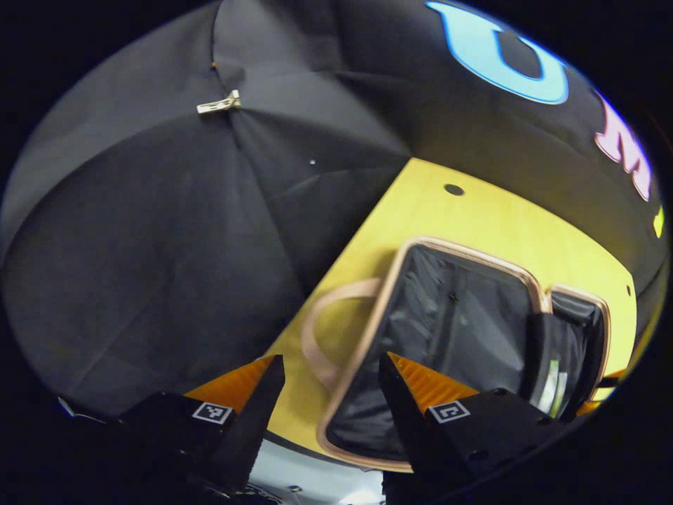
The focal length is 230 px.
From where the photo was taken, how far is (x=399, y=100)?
0.422m

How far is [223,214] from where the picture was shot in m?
0.429

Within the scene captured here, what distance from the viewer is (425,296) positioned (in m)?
0.244

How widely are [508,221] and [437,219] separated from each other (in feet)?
0.672

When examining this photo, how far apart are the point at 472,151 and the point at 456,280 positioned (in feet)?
1.448

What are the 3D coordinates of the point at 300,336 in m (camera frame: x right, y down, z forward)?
(-0.043, 0.115, 0.251)

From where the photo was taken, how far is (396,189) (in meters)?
0.489

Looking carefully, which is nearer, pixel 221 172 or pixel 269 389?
pixel 269 389

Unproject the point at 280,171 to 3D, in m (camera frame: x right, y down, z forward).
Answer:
(-0.136, -0.228, 0.509)

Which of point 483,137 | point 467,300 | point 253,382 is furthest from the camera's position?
point 483,137

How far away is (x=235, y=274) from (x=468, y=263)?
18.80 inches

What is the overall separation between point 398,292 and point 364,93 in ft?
1.774

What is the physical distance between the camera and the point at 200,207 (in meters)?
0.384

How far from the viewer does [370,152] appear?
572 millimetres

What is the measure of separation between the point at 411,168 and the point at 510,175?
0.291 meters

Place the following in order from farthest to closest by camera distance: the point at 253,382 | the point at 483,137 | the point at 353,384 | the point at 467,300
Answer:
1. the point at 483,137
2. the point at 467,300
3. the point at 353,384
4. the point at 253,382

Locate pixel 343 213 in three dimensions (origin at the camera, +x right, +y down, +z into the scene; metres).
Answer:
(0.020, -0.134, 0.671)

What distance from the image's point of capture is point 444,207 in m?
0.442

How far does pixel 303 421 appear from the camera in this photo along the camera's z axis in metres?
0.177

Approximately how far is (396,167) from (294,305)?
565 mm

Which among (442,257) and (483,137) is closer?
(442,257)

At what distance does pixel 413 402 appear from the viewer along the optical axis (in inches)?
2.86

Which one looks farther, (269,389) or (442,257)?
(442,257)
